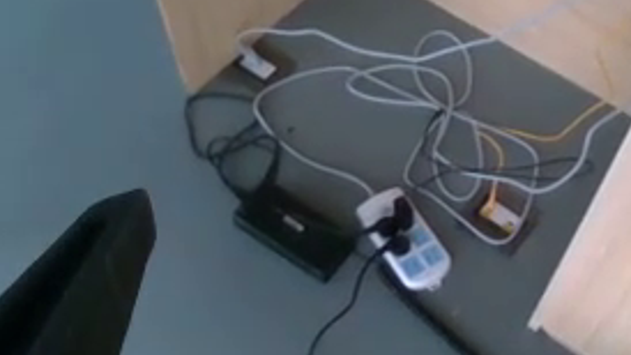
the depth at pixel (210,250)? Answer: approximately 1.212 metres
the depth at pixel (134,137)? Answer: approximately 1.329 metres
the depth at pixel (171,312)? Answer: approximately 1.157 metres
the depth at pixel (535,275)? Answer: approximately 1.163 metres
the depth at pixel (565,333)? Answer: approximately 1.045 metres
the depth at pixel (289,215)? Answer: approximately 1.204 metres
